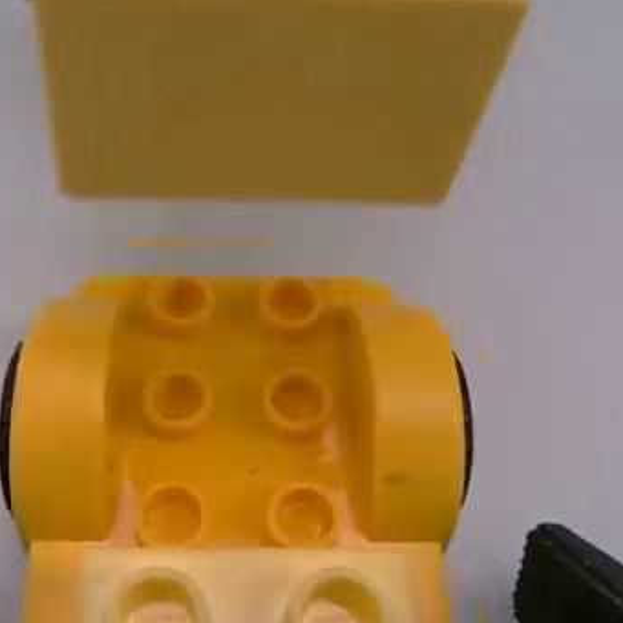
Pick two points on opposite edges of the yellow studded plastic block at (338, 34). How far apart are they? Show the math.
Real size: about 3.2 cm
Endpoints: (39, 34), (514, 34)
Size in pixels = 514 - 39 = 475 px
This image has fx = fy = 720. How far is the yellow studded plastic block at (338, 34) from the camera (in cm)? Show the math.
Distance from the camera = focal length * real size / size in pixels = 720 * 3.2 / 475 = 4.9 cm
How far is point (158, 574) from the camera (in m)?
0.07
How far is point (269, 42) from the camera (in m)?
0.05
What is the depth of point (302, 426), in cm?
9.3
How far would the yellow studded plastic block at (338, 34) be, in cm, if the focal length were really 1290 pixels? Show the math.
Distance from the camera = focal length * real size / size in pixels = 1290 * 3.2 / 475 = 8.7 cm
